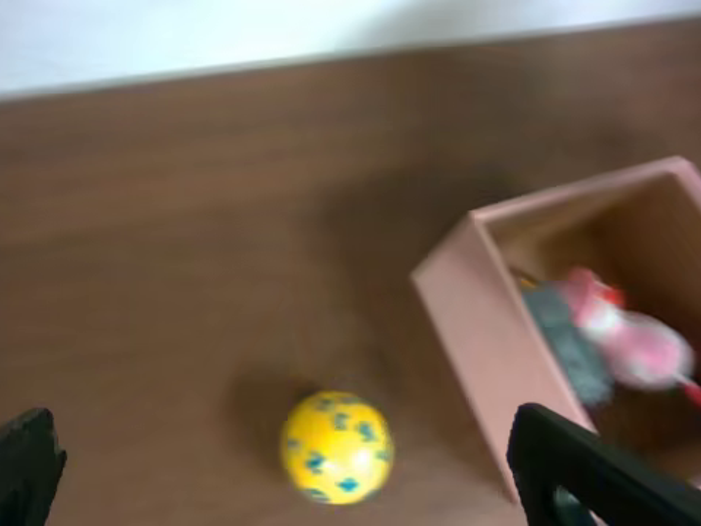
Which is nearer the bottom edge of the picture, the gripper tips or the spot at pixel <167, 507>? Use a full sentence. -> The spot at pixel <167, 507> is closer to the bottom edge than the gripper tips.
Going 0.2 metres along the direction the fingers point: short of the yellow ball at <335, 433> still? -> No
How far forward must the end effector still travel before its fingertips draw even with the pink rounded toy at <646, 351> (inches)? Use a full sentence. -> In the pointing direction, the distance still to close between the jaws and the pink rounded toy at <646, 351> is 8.1 inches.
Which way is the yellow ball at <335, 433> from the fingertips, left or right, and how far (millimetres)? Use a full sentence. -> Compared with the fingertips, the yellow ball at <335, 433> sits off to the side by 27 millimetres to the right.
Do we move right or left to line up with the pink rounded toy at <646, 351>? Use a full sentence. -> To center on the pink rounded toy at <646, 351>, the arm must translate right.
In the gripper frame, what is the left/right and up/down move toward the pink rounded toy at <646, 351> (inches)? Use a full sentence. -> The alignment correction needed for the pink rounded toy at <646, 351> in the gripper frame is 10.1 inches to the right and 5.2 inches down.
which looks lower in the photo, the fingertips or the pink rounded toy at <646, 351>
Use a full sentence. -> In the photo, the fingertips appear lower than the pink rounded toy at <646, 351>.
